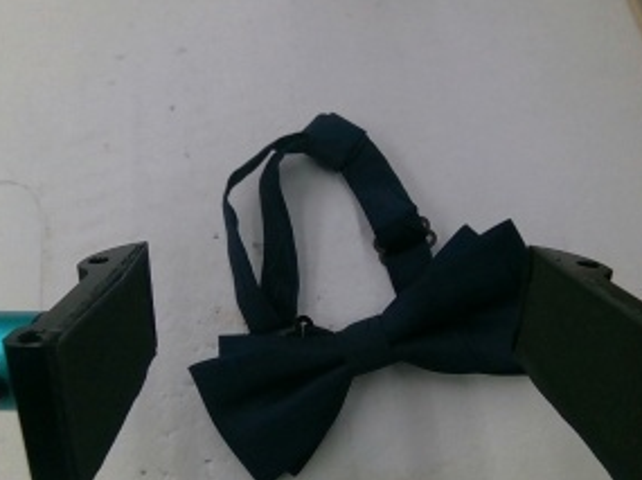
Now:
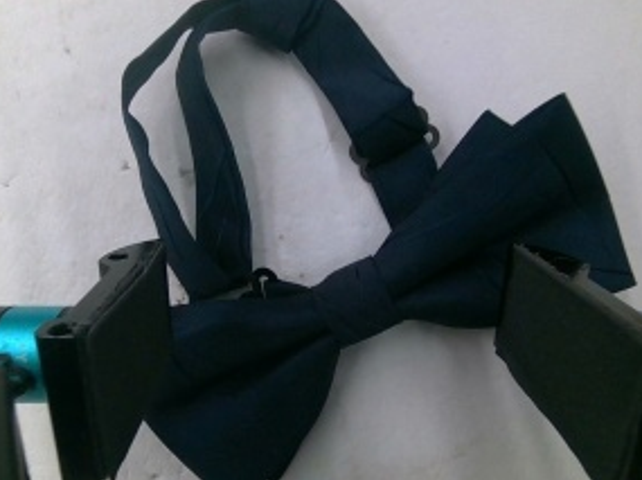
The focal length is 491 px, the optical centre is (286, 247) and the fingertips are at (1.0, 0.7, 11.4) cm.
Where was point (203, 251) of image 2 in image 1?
[265, 300]
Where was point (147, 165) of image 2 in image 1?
[234, 237]
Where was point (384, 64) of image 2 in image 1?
[400, 186]
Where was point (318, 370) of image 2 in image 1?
[335, 390]
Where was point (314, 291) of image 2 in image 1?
[337, 334]
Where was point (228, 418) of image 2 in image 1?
[267, 418]
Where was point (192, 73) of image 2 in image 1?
[271, 178]
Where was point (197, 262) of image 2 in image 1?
[259, 307]
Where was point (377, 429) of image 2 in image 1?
[374, 444]
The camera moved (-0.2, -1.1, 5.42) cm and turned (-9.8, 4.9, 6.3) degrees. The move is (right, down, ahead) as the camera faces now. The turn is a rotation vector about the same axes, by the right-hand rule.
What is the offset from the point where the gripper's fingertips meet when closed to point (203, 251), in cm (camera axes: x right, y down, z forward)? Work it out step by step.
Match in image 1: (265, 300)
Lens distortion: small
Without the rotation = (265, 300) rotated by (9.8, -4.9, -6.3) degrees = (224, 220)
Parallax in y = 220 − 251 = -31 px
Pixels from centre = 220 − 247 = -27 px
Depth = (focal length × move down − pixels from centre × move ahead) / parallax = (491 × (-1.1) − (-27) × 5.42) / (-31) = (-540.1 − (-146.34)) / (-31) = -393.76 / (-31) = 12.7 cm
Right of the camera = (x − centre x) × depth / focal length = (203 − 286) × 12.7 / 491 = -2.1 cm
Down from the camera = (y − centre y) × depth / focal length = (251 − 247) × 12.7 / 491 = 0.1 cm
Offset = (right, down, depth) − fingertips = (-2.1, 0.1, 12.7) − (1.0, 0.7, 11.4) = (-3.1, -0.6, 1.3) cm
Between the fingers? maybe
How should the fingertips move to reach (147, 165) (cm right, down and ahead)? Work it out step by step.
Match in image 1: (234, 237)
Lens distortion: small
Without the rotation = (234, 237) rotated by (9.8, -4.9, -6.3) degrees = (184, 160)
Parallax in x = 184 − 147 = 37 px
Pixels from centre = 184 − 286 = -102 px
Depth = (focal length × move right − pixels from centre × move ahead) / parallax = (491 × (-0.2) − (-102) × 5.42) / 37 = (-98.2 − (-552.84)) / 37 = 454.64 / 37 = 12.3 cm
Right of the camera = (x − centre x) × depth / focal length = (147 − 286) × 12.3 / 491 = -3.5 cm
Down from the camera = (y − centre y) × depth / focal length = (165 − 247) × 12.3 / 491 = -2.1 cm
Offset = (right, down, depth) − fingertips = (-3.5, -2.1, 12.3) − (1.0, 0.7, 11.4) = (-4.5, -2.8, 0.9) cm
Between the fingers? no
